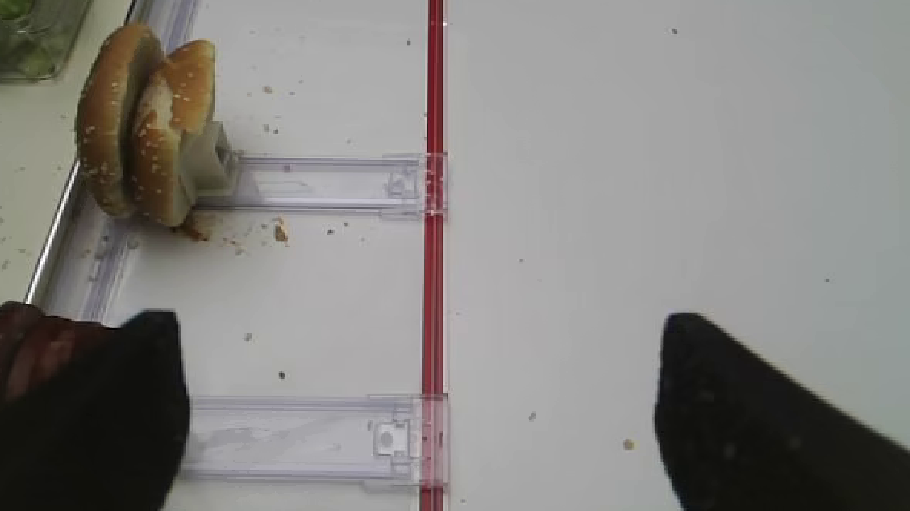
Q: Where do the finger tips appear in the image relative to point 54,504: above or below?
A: above
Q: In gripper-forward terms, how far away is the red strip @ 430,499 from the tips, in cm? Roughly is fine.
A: 14
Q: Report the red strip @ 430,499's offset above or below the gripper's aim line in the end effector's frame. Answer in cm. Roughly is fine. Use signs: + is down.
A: 17
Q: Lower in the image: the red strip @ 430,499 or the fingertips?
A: the red strip @ 430,499
